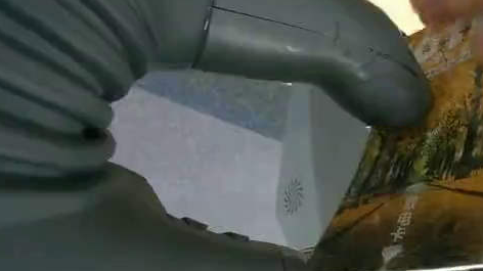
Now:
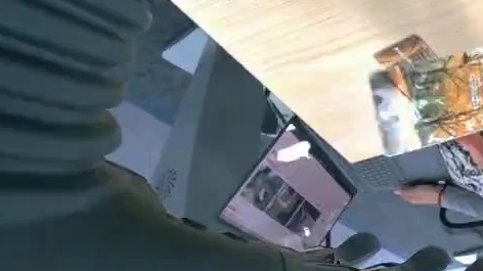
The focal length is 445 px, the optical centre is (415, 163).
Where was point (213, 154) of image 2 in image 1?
[332, 158]
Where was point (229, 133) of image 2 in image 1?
[340, 134]
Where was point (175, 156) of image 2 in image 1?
[296, 167]
